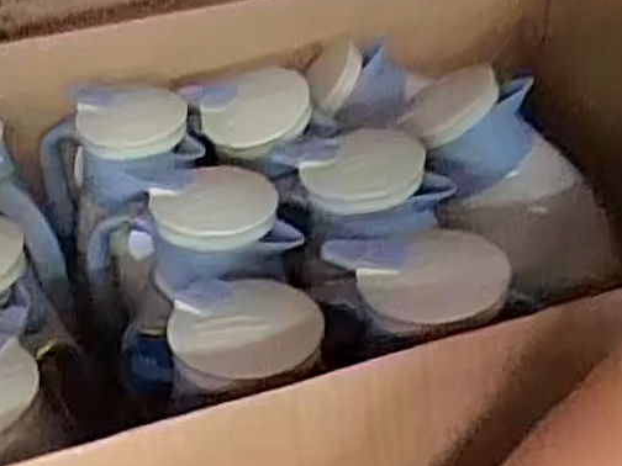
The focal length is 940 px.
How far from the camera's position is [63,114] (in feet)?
2.67

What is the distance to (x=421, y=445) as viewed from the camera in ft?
1.57

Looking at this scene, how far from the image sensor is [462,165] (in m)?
0.69

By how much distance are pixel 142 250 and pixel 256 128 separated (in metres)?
0.13

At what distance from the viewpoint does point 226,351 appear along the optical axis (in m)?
0.50

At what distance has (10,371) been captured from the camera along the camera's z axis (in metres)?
0.49

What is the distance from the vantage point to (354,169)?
678 millimetres

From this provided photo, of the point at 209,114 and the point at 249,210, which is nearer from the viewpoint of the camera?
the point at 249,210

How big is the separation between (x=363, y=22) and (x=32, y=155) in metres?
0.37

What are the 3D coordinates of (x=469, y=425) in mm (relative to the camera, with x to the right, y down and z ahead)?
(81, 99, 481)

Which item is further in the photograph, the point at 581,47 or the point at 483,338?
the point at 581,47

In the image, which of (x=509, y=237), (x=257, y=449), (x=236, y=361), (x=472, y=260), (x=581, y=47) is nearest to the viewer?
(x=257, y=449)

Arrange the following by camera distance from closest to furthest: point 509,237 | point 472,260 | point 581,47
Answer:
point 472,260 → point 509,237 → point 581,47

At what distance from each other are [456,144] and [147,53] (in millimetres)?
300

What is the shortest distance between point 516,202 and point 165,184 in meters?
0.26

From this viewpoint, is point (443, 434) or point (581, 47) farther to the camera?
point (581, 47)

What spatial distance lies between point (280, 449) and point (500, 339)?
0.400 feet

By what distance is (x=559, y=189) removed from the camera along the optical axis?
735 mm

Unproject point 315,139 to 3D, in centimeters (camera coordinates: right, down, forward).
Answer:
(0.3, -7.2, 72.2)

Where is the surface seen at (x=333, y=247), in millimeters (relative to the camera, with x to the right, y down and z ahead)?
(14, 9, 587)

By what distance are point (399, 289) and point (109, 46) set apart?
1.296 feet

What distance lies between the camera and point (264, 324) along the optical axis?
1.718 feet

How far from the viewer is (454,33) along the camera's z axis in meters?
1.11
